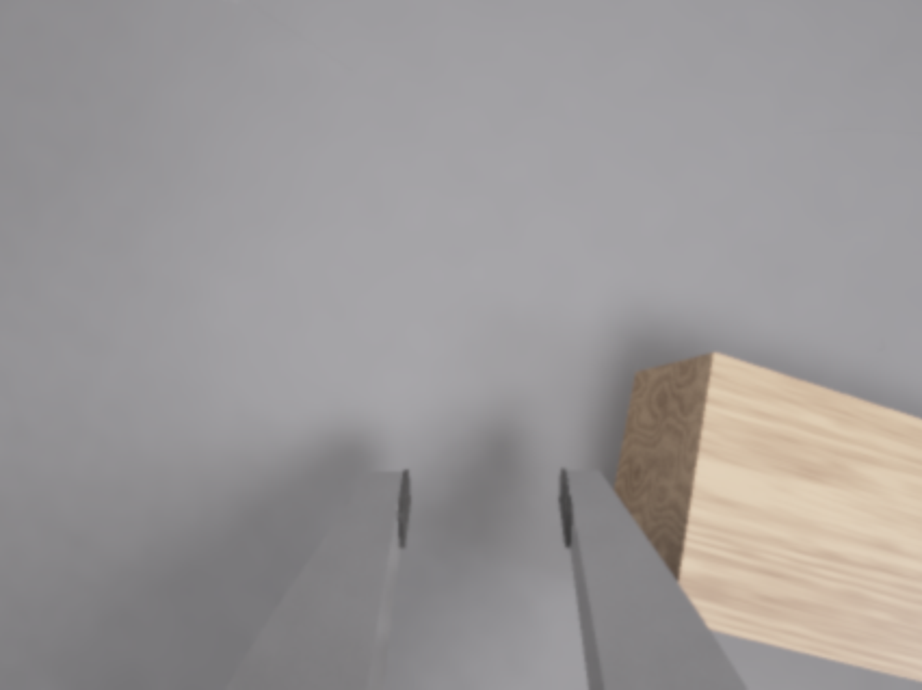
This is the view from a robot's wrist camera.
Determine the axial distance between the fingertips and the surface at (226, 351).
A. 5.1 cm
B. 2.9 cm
B
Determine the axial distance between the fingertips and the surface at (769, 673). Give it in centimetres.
0.6 cm
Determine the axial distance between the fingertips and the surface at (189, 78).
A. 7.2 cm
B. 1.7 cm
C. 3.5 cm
A
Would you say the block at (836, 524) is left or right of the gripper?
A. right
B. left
A
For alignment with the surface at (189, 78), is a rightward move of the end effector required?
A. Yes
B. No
B
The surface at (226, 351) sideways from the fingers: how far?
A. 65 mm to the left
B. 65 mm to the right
A
